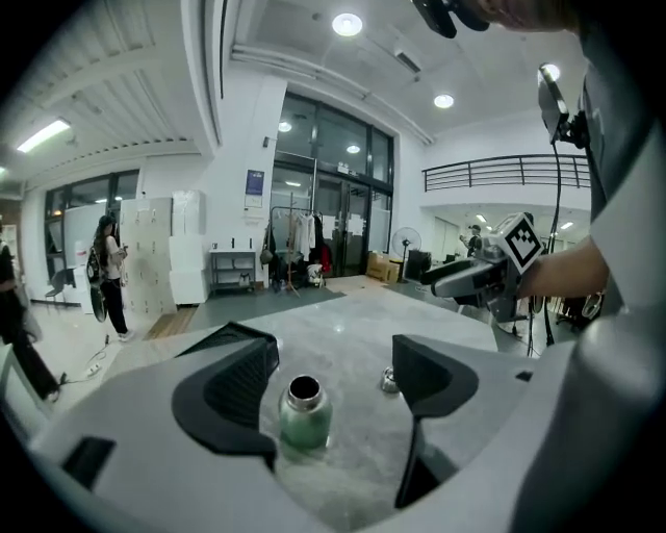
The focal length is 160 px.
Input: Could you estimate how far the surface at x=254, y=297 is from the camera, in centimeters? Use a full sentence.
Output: The surface at x=254, y=297 lies at roughly 240.1 centimeters from the camera.
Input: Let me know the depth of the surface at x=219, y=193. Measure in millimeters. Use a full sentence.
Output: The surface at x=219, y=193 appears at a camera distance of 2157 millimeters.
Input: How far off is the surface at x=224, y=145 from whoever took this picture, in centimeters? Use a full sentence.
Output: In this image, the depth of the surface at x=224, y=145 is roughly 200.3 centimeters.
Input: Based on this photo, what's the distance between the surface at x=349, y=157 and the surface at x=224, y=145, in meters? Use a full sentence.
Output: The Euclidean distance from the surface at x=349, y=157 to the surface at x=224, y=145 measures 2.899 meters.
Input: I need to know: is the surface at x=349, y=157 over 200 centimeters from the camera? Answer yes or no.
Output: Yes
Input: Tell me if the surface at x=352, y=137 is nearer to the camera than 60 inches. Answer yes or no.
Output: No
